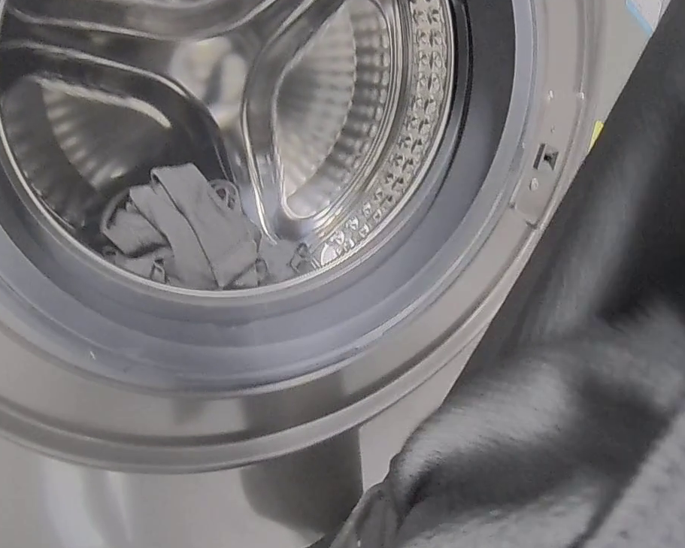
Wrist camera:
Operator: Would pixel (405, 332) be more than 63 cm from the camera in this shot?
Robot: No
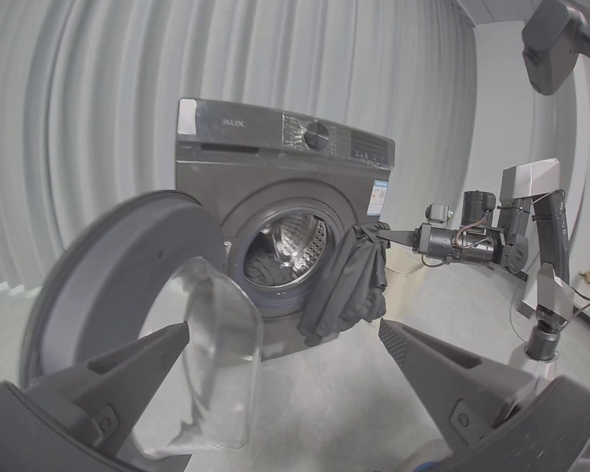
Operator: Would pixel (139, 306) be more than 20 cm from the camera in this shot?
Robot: No
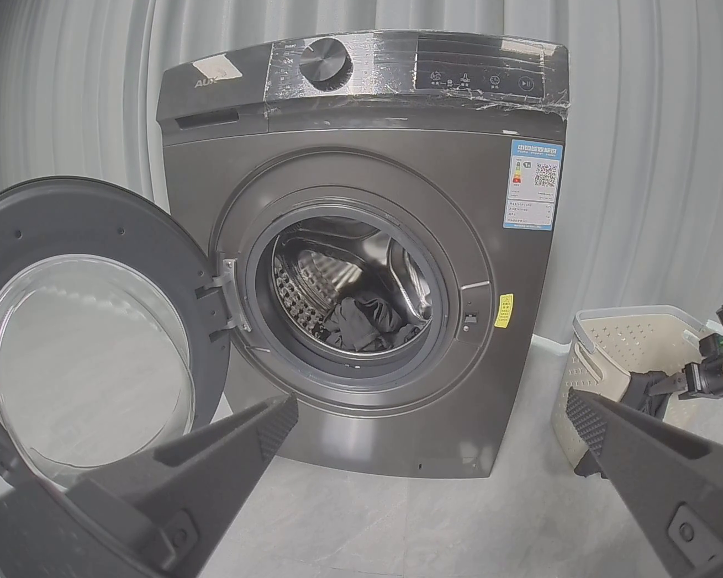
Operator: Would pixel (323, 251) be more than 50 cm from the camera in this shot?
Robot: Yes
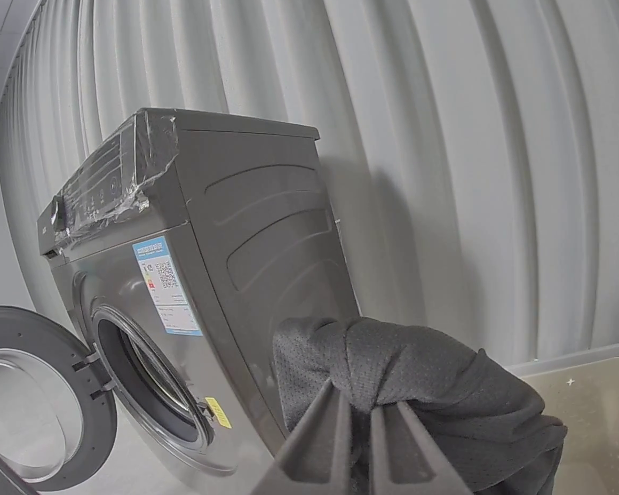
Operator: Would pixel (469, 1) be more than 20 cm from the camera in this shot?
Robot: Yes
